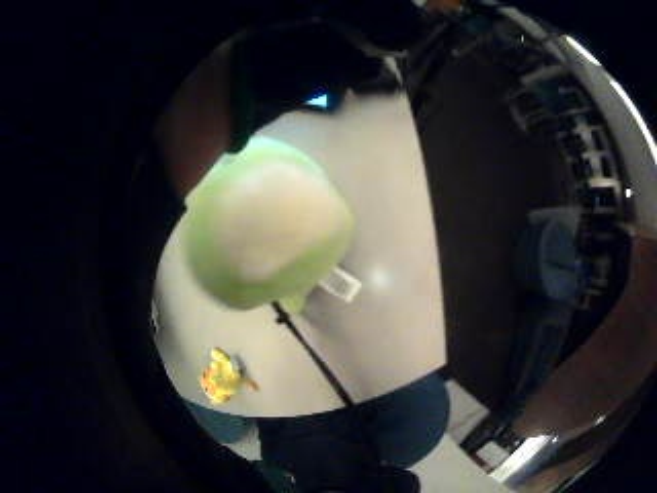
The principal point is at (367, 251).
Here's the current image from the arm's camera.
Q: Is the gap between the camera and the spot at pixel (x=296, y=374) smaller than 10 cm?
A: Nope.
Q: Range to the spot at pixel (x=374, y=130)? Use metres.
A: 0.176 m.
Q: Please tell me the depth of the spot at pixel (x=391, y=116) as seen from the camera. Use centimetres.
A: 18.1 cm.
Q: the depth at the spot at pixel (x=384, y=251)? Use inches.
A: 7.3 in.
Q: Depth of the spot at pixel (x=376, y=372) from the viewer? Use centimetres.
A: 19.3 cm.
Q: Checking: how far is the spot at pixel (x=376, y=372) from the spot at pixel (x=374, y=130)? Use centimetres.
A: 34.6 cm.
